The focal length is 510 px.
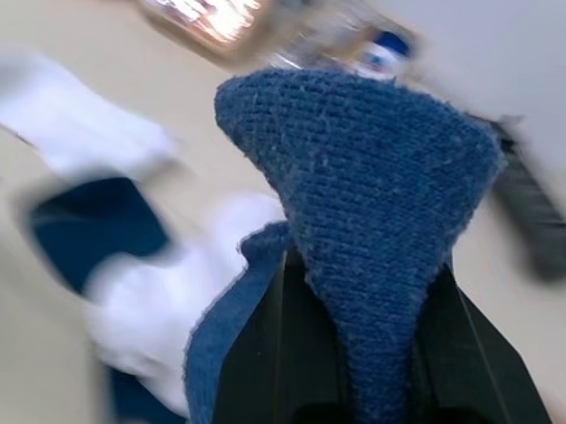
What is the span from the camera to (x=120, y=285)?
30.5cm

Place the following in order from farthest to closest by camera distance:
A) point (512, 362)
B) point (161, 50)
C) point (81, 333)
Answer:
point (161, 50), point (81, 333), point (512, 362)

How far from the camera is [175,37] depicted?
0.519 m

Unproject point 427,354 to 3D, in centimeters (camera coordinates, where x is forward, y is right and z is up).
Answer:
(6.1, 1.7, -1.7)

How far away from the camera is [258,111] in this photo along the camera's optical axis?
75mm

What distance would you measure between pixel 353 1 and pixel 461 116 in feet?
1.648

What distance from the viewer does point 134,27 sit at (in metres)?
0.503

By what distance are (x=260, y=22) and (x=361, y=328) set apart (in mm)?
522

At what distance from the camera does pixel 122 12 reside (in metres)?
0.513

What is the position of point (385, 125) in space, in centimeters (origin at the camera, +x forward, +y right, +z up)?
(6.8, 1.4, 1.2)

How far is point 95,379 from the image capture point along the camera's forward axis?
0.944ft

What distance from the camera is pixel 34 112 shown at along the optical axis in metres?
0.384

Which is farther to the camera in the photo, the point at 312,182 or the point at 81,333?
the point at 81,333

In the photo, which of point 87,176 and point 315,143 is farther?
point 87,176

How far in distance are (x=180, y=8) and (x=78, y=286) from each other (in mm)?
313

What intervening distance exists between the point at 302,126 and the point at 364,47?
468mm

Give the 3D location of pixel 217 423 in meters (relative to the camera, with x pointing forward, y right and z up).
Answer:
(0.058, -0.007, -0.024)

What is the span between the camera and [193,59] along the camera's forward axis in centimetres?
50.7

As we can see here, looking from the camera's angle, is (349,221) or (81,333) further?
(81,333)

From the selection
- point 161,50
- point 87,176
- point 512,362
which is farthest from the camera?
point 161,50

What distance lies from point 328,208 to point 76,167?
13.24 inches

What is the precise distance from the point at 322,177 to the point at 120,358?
0.255 meters

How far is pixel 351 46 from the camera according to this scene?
50.6 cm
